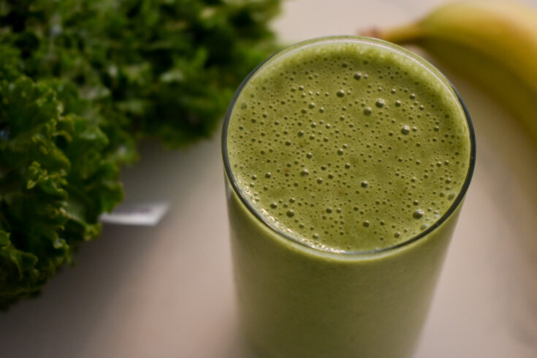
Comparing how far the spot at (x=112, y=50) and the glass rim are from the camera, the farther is the spot at (x=112, y=50).
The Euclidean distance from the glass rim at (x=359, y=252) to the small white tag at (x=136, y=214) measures 16.3 cm.
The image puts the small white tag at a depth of 43.4 cm.
